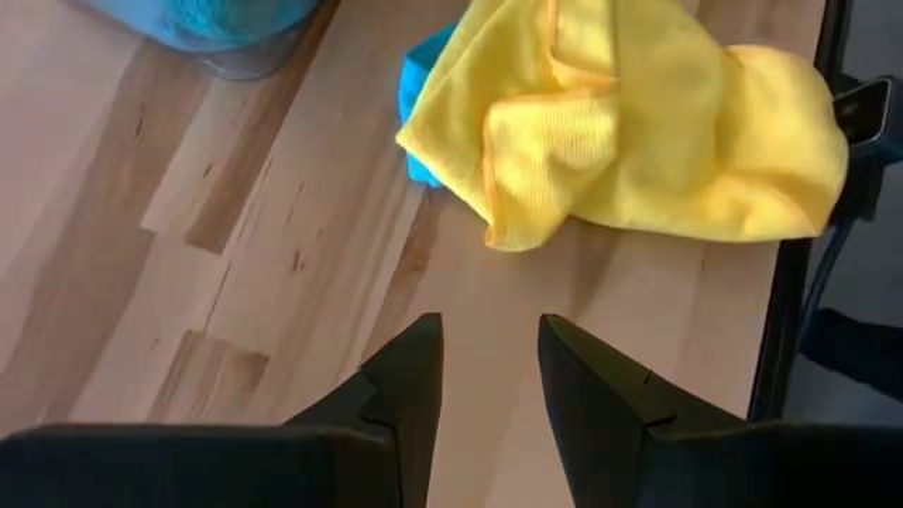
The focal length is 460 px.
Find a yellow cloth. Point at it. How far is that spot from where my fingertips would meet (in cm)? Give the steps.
Where the fingertips would meet: pixel (497, 338), depth ≈ 11.0 cm
Yellow cloth: pixel (594, 117), depth ≈ 22.9 cm
Forward = object depth − fingertip depth = 22.9 − 11.0 = 11.9 cm
Right of the fingertips ≈ 6.0 cm
Down from the fingertips ≈ -9.0 cm
Distance = √(forward² + right² + down²) = √(11.9² + 6.0² + (-9.0)²) = 16.1 cm
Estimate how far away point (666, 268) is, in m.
0.282
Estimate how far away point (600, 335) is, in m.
0.268
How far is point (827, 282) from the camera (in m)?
0.308
